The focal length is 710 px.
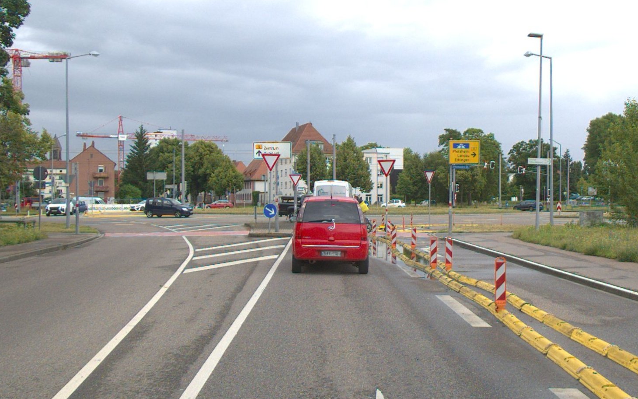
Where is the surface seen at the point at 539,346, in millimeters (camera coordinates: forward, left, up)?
(7454, -2374, -1507)

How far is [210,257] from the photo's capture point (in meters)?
19.8

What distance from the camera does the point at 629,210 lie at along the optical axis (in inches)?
1286

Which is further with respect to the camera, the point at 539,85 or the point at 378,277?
the point at 539,85

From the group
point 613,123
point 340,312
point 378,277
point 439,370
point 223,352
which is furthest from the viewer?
point 613,123

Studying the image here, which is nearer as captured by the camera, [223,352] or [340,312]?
[223,352]

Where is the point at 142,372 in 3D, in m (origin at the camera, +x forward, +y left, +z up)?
(6.35, 1.56, -1.46)

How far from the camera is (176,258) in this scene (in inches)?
772

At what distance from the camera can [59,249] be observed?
25.4 m

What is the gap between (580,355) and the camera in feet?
21.9

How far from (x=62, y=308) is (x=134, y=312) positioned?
1341mm

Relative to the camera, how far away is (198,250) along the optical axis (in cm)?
2286

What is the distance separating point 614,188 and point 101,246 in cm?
2283

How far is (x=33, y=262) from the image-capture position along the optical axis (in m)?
19.6

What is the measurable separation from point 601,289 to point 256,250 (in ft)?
38.2

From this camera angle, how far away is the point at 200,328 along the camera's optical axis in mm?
8509

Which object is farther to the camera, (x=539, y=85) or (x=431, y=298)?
(x=539, y=85)

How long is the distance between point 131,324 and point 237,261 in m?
9.06

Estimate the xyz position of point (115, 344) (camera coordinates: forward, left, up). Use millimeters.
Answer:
(7725, 2184, -1481)

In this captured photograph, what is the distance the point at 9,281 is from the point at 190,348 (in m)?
8.76

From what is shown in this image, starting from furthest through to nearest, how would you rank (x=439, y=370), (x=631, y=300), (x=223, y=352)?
1. (x=631, y=300)
2. (x=223, y=352)
3. (x=439, y=370)

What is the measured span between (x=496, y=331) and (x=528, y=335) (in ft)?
2.30

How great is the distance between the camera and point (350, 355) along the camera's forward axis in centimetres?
699
